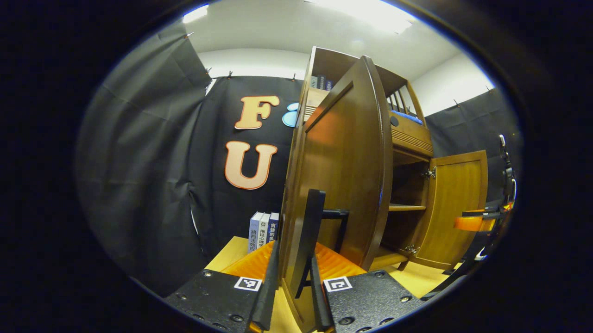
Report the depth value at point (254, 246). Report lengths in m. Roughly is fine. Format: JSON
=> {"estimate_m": 0.49}
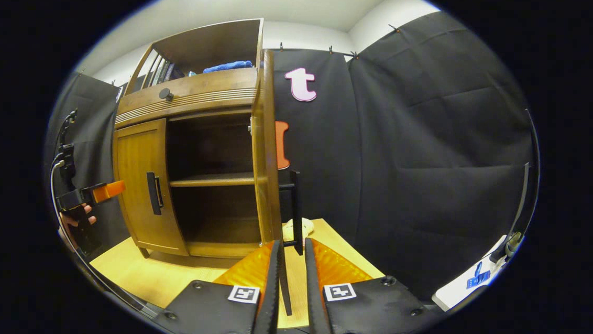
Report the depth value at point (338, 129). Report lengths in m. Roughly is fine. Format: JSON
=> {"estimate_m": 1.09}
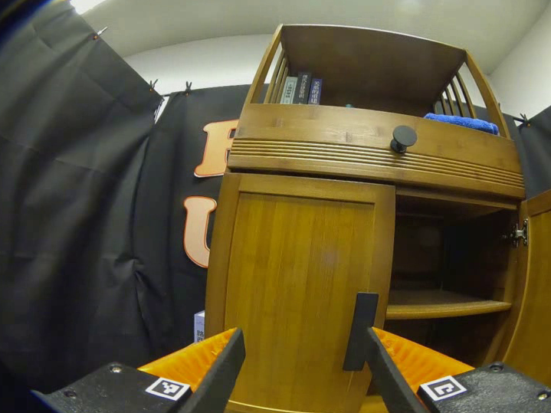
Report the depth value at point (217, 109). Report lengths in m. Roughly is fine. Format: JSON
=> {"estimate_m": 1.06}
